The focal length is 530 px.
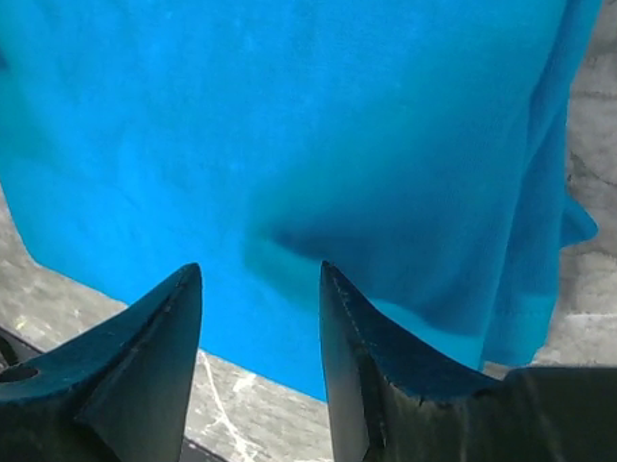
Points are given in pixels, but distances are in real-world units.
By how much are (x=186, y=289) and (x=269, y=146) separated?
0.158ft

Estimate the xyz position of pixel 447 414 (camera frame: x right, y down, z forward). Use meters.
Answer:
(0.011, 0.015, 0.045)

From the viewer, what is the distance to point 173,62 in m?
0.148

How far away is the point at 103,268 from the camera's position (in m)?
0.231

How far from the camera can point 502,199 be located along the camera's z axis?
0.414ft

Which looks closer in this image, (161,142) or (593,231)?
(593,231)

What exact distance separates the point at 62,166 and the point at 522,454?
0.664 ft

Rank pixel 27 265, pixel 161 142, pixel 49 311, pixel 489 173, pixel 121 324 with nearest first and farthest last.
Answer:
1. pixel 121 324
2. pixel 489 173
3. pixel 161 142
4. pixel 27 265
5. pixel 49 311

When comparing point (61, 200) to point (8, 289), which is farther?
point (8, 289)

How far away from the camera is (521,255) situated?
140 mm

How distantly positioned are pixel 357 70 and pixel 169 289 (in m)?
0.066

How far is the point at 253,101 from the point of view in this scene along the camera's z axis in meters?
0.143

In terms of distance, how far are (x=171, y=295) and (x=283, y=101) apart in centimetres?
5.8

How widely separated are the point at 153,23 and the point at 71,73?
0.139ft

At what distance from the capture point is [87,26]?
15.2 cm

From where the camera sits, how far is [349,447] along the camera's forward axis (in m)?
0.088

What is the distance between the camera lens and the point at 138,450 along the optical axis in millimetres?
86

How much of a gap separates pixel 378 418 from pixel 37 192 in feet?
0.675

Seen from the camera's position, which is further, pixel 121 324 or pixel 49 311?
pixel 49 311

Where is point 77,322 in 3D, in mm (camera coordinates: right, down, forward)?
(-159, 63, 359)

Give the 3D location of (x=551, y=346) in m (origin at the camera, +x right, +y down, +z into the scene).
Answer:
(0.076, 0.036, 0.173)

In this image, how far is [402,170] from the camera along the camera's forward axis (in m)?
0.134

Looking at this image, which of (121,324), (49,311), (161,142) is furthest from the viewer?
(49,311)
